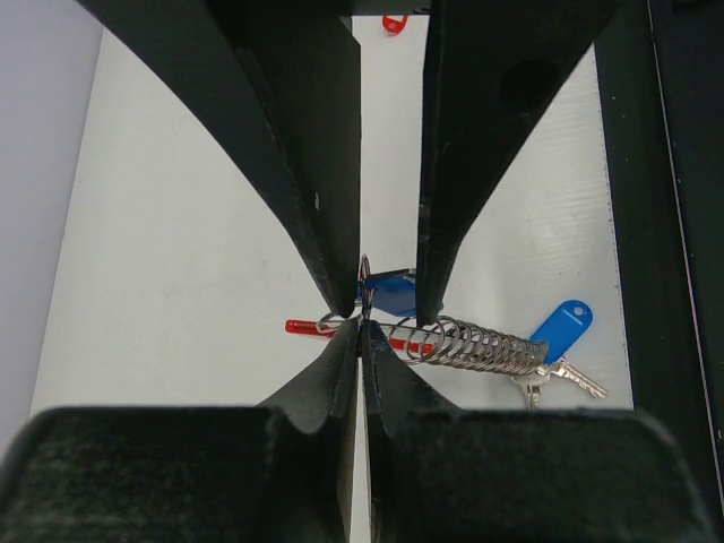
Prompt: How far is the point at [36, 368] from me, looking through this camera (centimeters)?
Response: 59.7

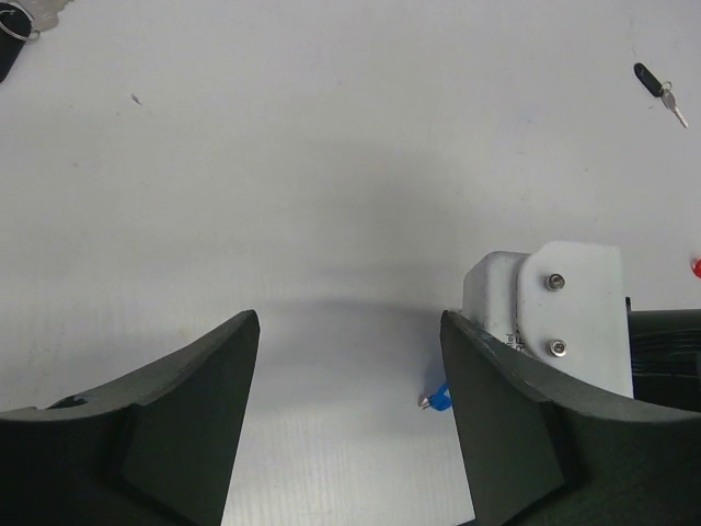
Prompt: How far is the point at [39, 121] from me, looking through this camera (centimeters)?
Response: 21.6

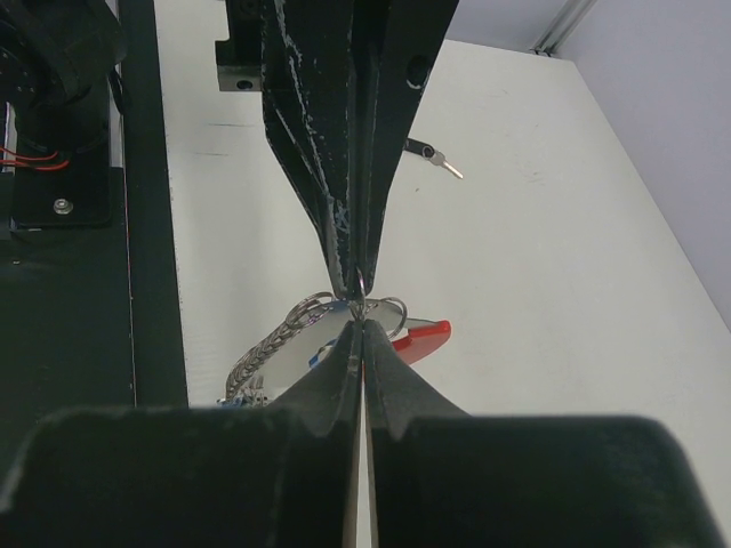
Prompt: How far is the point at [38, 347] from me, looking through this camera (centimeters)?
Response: 32.4

